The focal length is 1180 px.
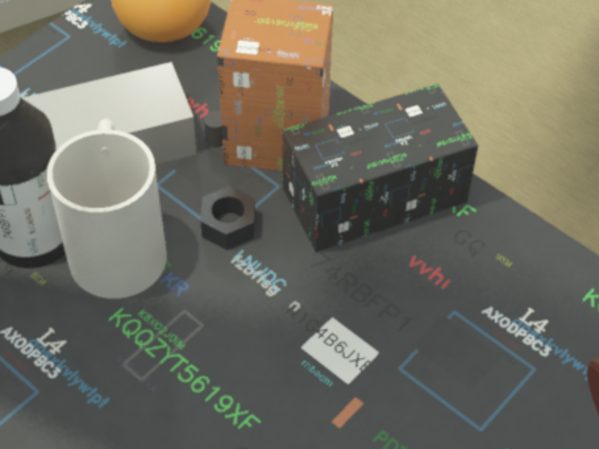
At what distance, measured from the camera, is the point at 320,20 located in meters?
0.84

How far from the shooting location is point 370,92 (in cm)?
207.4

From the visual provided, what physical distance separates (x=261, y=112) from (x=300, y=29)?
0.07 m

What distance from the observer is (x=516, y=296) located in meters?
0.85

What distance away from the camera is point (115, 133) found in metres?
0.80

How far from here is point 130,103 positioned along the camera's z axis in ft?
2.94

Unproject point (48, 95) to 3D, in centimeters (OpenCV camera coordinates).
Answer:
(-19.0, -9.8, 90.0)

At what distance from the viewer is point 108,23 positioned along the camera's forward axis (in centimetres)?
101.0

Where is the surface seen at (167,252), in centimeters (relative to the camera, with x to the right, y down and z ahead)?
(-9.6, 2.0, 86.7)

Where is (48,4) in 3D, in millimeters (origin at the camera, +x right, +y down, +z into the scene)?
(-427, -373, 2021)

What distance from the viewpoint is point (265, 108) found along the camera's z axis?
0.86 meters

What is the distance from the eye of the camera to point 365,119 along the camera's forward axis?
2.810ft

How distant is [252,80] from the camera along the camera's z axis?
0.84m
